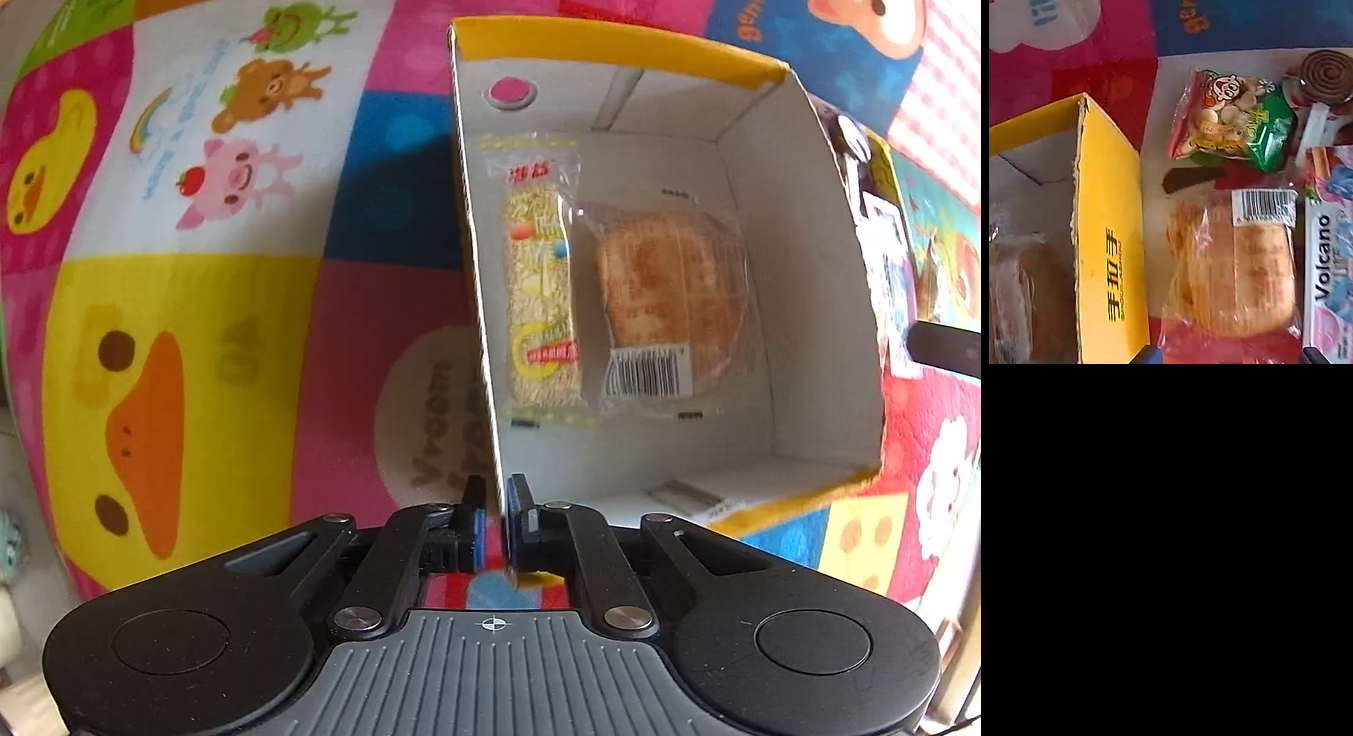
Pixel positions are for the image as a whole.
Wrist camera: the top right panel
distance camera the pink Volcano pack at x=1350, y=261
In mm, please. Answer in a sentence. From the viewpoint of this photo, the pink Volcano pack at x=1350, y=261 is 209 millimeters away.
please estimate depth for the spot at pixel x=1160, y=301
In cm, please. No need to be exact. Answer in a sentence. From the viewpoint of this photo, the spot at pixel x=1160, y=301 is 26 centimeters away.
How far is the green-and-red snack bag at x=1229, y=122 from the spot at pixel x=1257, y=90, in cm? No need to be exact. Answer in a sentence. The direct distance between the green-and-red snack bag at x=1229, y=122 and the spot at pixel x=1257, y=90 works out to 3 centimeters.
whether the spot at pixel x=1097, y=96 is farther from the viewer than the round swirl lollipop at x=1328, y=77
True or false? True
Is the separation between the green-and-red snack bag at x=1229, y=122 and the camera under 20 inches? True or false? True
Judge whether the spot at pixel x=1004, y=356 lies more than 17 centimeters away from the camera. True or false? True
